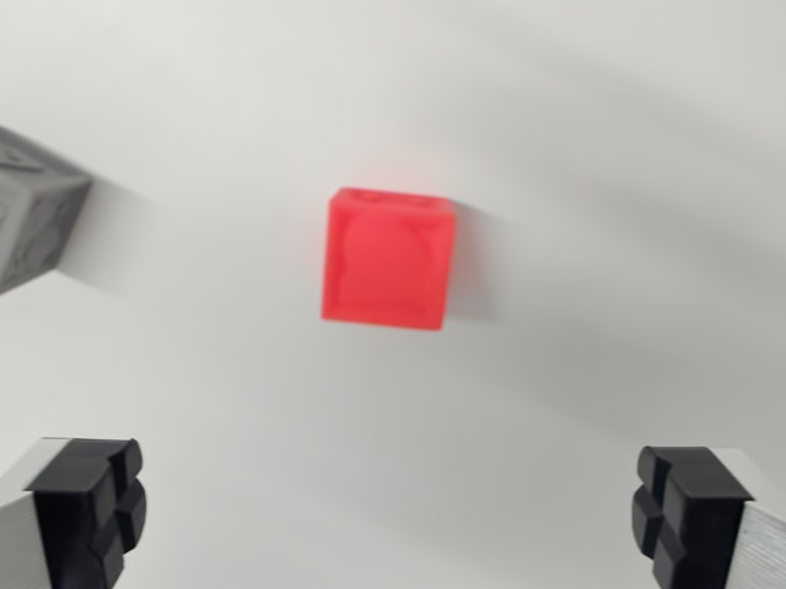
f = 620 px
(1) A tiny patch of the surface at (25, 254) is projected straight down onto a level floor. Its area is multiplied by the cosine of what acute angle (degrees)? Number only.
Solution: 90
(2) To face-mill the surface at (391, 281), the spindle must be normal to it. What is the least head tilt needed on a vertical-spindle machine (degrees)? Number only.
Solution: 6
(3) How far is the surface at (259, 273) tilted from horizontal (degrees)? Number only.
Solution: 0
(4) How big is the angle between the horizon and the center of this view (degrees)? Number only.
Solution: 75
